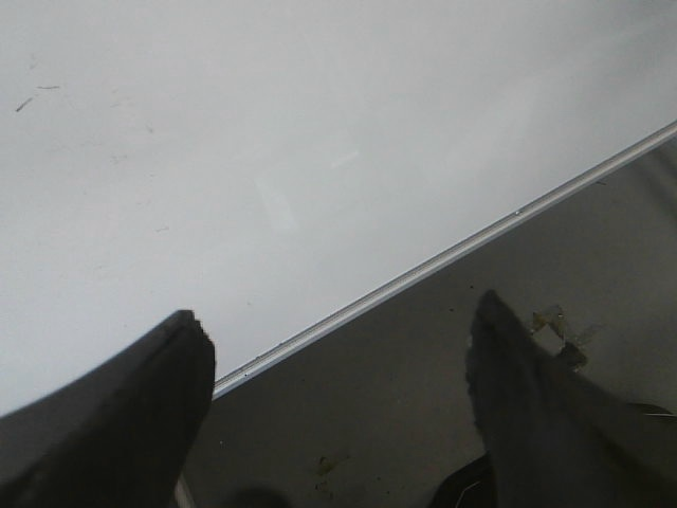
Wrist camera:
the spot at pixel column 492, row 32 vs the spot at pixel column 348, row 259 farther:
spot at pixel column 348, row 259
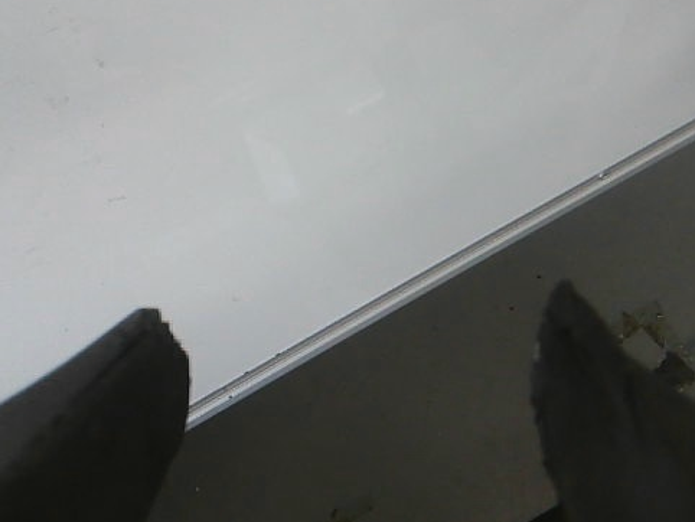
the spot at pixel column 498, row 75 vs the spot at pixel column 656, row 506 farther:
spot at pixel column 498, row 75
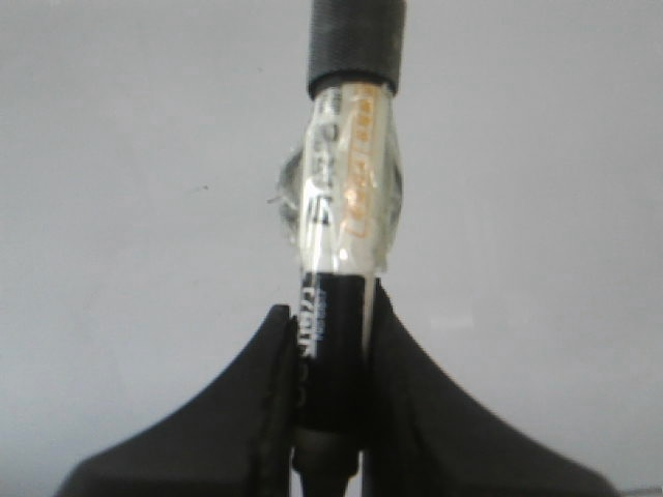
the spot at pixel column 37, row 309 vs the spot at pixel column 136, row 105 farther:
spot at pixel column 37, row 309
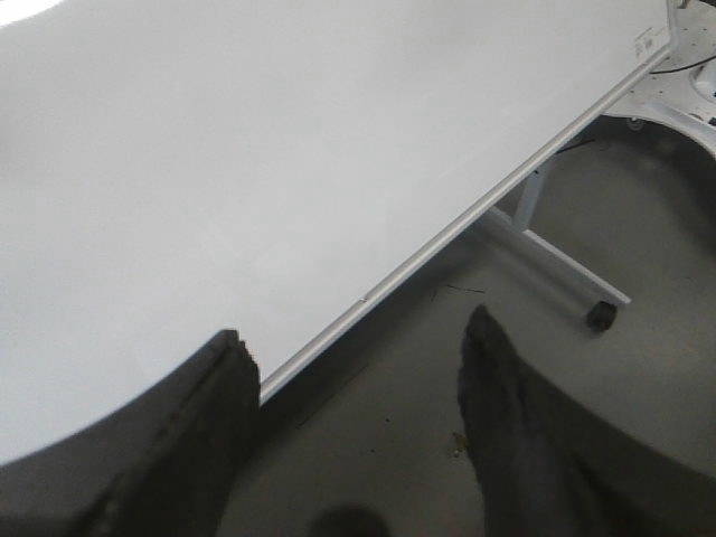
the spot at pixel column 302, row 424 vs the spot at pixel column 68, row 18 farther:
spot at pixel column 302, row 424
